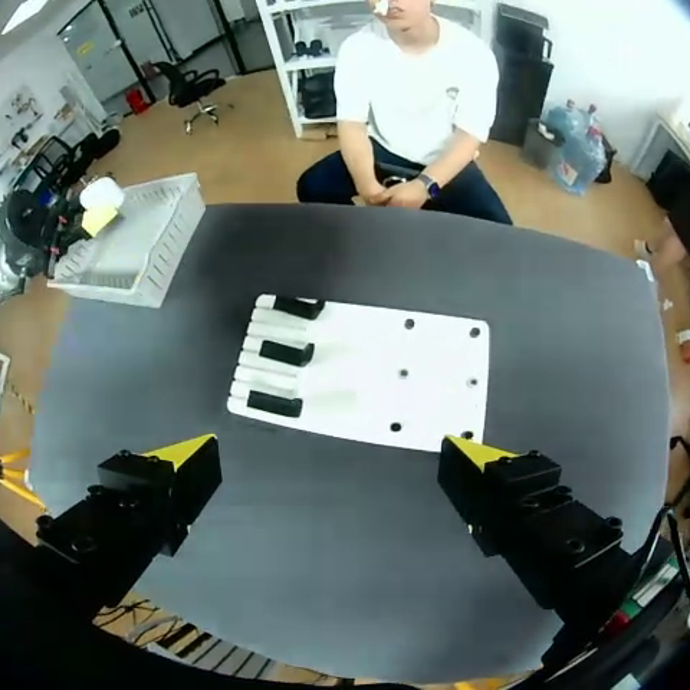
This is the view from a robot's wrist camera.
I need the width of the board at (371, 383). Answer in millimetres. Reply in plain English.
The board at (371, 383) measures 159 mm across.
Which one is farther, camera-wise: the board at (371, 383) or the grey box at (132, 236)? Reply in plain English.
Of the two, the board at (371, 383) and the grey box at (132, 236), the farther is the grey box.
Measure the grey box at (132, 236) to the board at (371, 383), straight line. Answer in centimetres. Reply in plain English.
The grey box at (132, 236) and the board at (371, 383) are 57.5 cm apart.
